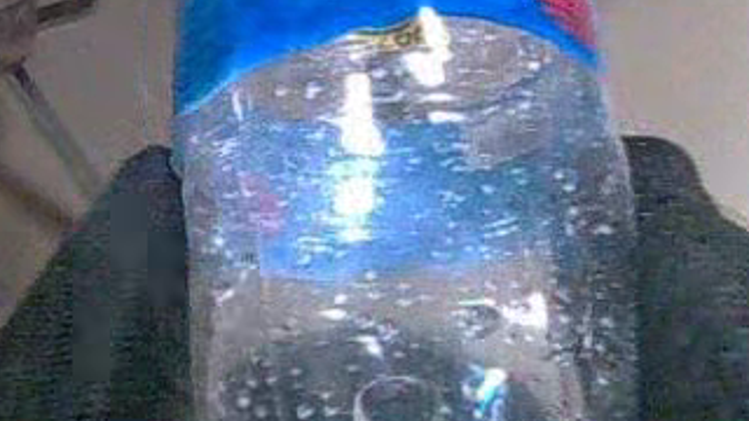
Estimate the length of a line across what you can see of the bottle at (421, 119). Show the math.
True span ≈ 3.8 cm
Endpoints: (173, 123), (609, 117)
Apparent span = √((609 - 173)² + (123 - 117)²) = 436 px
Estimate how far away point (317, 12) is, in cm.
7.9
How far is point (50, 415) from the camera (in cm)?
6.4
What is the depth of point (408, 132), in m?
0.076
